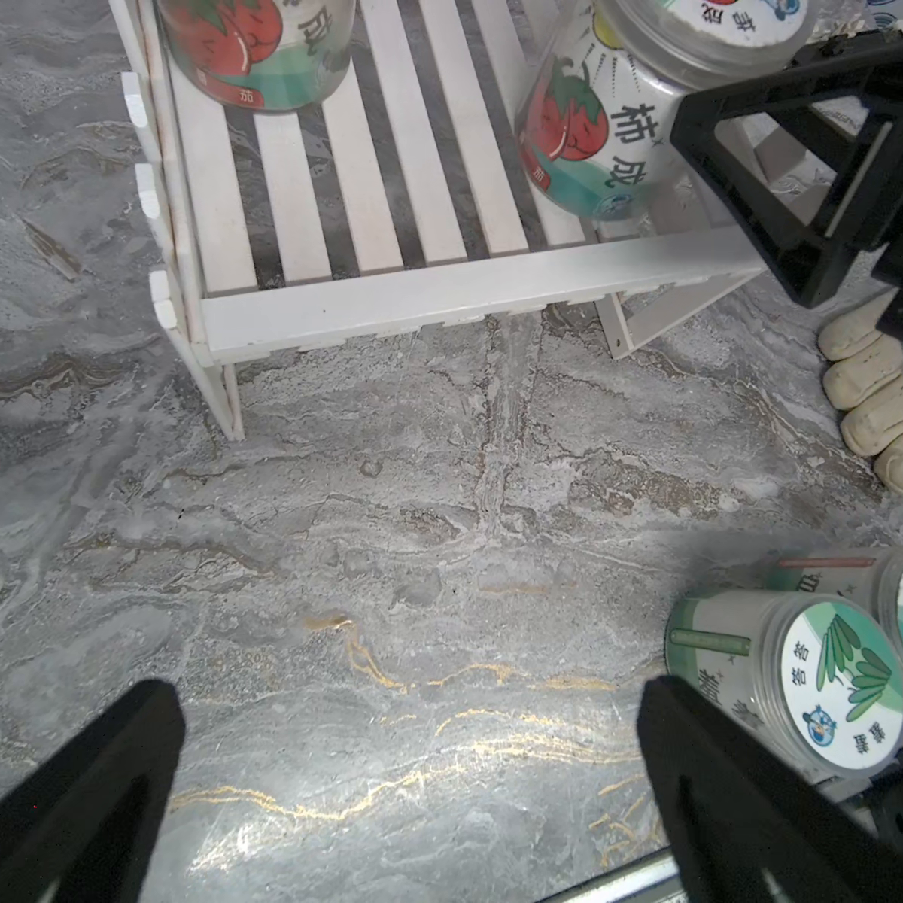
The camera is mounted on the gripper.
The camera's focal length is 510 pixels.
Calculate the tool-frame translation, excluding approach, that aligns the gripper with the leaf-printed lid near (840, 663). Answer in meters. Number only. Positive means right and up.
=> +0.228, -0.139
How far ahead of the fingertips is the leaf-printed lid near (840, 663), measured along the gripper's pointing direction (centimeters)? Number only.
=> 12.3
